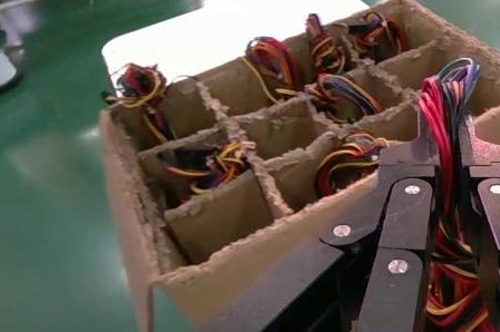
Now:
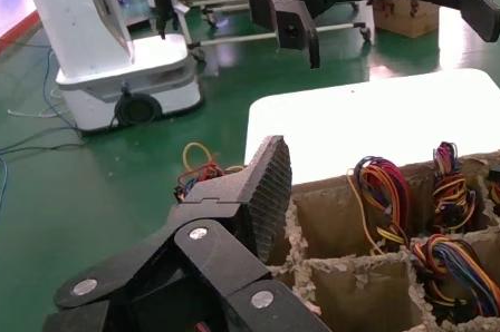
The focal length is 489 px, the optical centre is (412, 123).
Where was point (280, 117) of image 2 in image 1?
[139, 49]
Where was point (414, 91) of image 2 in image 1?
[259, 1]
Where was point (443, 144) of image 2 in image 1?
[311, 15]
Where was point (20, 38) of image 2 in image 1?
out of view
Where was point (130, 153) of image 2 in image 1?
out of view
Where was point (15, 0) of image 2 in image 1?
out of view
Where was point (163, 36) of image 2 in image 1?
out of view
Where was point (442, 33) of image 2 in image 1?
out of view
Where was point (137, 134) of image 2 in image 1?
out of view
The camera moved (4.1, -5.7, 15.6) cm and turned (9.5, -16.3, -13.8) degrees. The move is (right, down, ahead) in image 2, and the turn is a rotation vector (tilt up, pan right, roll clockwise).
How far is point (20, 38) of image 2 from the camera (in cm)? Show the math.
Match in image 1: out of view, so can't triangulate
Depth ~ 392.8 cm
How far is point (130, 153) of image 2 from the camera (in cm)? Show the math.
Match in image 1: out of view, so can't triangulate
Depth ~ 248.1 cm
